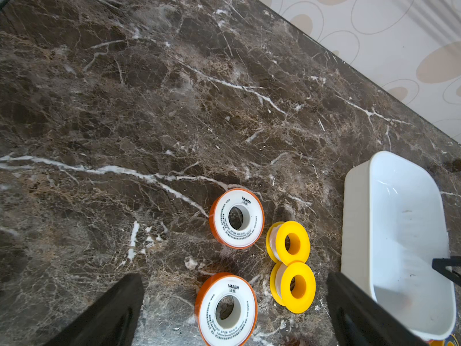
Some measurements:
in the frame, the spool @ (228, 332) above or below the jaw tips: Below.
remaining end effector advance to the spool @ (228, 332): 2 in.
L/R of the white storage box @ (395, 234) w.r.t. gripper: Right.
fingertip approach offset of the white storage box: 9 in.
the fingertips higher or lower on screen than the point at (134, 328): Higher.
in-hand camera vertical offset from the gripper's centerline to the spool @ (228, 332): Down by 6 in.
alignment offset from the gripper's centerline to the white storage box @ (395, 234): Right by 13 in, down by 7 in.
